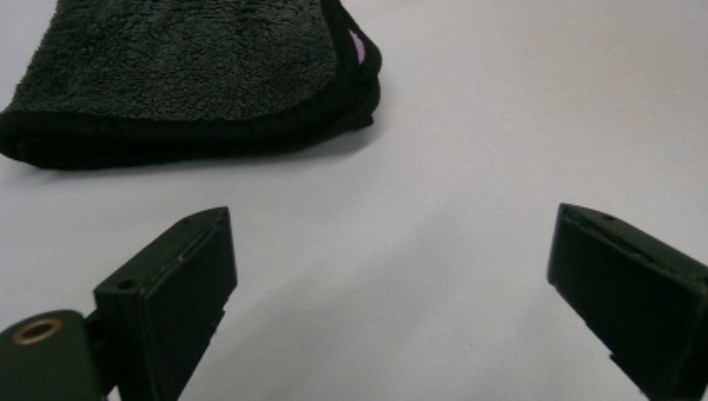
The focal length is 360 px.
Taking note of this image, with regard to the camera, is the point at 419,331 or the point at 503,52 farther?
the point at 503,52

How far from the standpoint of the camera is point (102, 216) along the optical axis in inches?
5.65

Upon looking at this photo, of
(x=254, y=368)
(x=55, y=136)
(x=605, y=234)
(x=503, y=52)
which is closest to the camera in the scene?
(x=605, y=234)

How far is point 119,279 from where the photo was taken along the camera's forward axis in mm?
62

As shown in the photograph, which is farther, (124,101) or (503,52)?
(503,52)

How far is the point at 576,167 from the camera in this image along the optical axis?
0.173m

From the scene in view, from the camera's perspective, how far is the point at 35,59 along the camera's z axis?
0.155 m

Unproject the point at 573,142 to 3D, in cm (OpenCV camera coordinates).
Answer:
(11.0, -2.9, 18.1)

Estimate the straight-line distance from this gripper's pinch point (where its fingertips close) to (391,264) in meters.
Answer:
0.032

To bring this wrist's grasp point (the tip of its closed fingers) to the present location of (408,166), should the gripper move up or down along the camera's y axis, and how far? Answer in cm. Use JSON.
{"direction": "up", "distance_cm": 2.3}

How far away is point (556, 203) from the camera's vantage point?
161 millimetres

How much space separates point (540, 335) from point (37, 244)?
0.618 ft

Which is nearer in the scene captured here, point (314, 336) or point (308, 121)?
point (314, 336)

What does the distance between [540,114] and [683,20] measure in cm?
16.5

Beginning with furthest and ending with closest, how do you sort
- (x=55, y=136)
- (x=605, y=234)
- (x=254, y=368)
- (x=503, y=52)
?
(x=503, y=52)
(x=55, y=136)
(x=254, y=368)
(x=605, y=234)

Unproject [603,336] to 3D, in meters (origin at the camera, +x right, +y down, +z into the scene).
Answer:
(0.054, 0.029, 0.078)

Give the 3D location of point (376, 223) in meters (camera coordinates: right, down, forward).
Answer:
(0.009, 0.009, 0.149)

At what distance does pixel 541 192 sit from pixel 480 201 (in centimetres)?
3.0

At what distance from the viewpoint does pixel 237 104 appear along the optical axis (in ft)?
0.502

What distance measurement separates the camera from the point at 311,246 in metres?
0.142

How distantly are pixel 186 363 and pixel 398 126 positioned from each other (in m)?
0.140

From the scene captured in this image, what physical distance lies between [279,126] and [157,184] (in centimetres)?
5.8

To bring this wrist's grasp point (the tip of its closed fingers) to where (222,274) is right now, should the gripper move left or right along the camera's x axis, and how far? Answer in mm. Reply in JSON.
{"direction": "left", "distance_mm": 41}

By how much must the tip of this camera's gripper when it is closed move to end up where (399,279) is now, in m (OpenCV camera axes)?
(0.008, 0.022, 0.023)

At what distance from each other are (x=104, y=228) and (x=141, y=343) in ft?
0.337

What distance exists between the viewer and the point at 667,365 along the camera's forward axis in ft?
0.208

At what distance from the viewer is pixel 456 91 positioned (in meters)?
0.197
